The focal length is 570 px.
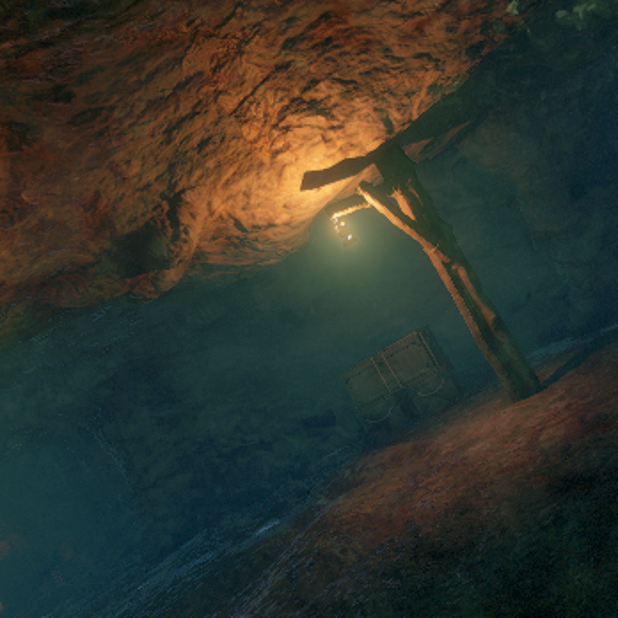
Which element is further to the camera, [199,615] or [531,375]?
[531,375]

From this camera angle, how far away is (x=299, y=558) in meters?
7.02

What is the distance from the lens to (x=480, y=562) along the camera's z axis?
4.65 meters

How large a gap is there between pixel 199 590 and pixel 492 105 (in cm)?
986

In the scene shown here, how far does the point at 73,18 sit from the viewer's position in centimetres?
417

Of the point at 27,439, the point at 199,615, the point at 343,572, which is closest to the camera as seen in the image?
the point at 343,572

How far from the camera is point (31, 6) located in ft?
12.4

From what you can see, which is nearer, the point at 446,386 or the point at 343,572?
the point at 343,572

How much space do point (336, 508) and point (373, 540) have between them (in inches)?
79.6

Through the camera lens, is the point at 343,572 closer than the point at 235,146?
Yes

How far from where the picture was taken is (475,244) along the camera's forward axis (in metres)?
14.3

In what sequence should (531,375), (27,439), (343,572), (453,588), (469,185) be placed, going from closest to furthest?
(453,588)
(343,572)
(531,375)
(469,185)
(27,439)

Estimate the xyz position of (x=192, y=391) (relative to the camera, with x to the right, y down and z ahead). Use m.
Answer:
(-3.16, 2.27, 15.96)

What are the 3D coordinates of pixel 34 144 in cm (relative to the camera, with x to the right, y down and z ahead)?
(-274, -166, 593)

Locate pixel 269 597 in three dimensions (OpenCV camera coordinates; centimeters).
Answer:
(-42, 319, 637)

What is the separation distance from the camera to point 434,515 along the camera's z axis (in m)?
6.09

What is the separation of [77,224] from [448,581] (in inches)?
237

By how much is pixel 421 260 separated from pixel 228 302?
5391 millimetres

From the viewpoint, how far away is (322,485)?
11.2 metres

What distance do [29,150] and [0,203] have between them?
0.77 m

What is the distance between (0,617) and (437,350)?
17.3m

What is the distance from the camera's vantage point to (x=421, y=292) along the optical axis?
1542 cm

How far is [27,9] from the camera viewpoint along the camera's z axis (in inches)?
149
